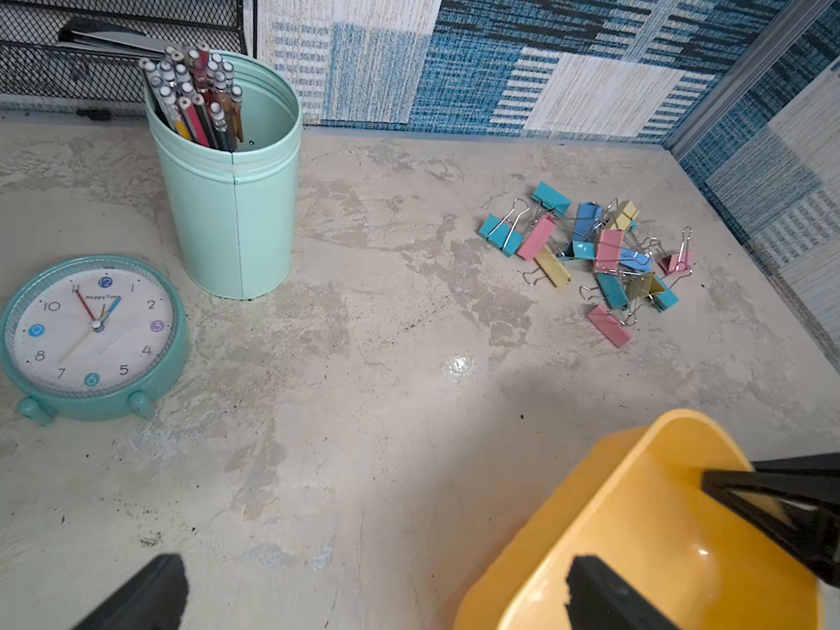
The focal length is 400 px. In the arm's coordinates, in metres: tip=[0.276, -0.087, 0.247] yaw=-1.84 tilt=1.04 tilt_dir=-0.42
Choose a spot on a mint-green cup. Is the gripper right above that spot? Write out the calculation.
Mint-green cup: pixel (229, 192)
Going straight down, the gripper lands at: (303, 599)
Gap right in the image: about -0.082 m
Gap up in the image: about 0.225 m
Image right, in the arm's axes = (cos(yaw), sin(yaw)) = (cos(-1.84), sin(-1.84)) = (-0.266, -0.964)
Image up, in the arm's axes = (-sin(yaw), cos(yaw)) = (0.964, -0.266)
Move = gap right * image right + gap up * image up = -0.082 * (-0.266, -0.964) + 0.225 * (0.964, -0.266) = (0.239, 0.019) m
Target = tip + move = (0.276, -0.087) + (0.239, 0.019) = (0.515, -0.068) m
Distance to move = sqrt(0.239^2 + 0.019^2) = 0.240 m
Lined up (within 0.02 m)? 0.240 >= 0.02, so no
